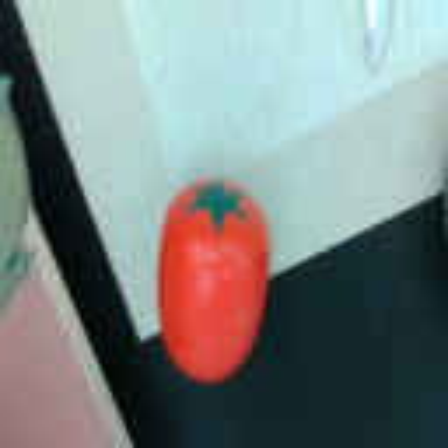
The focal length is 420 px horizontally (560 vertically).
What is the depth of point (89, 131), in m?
0.19
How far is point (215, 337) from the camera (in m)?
0.17
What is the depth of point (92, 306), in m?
0.21
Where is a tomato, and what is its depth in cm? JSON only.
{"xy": [215, 260], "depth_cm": 16.2}
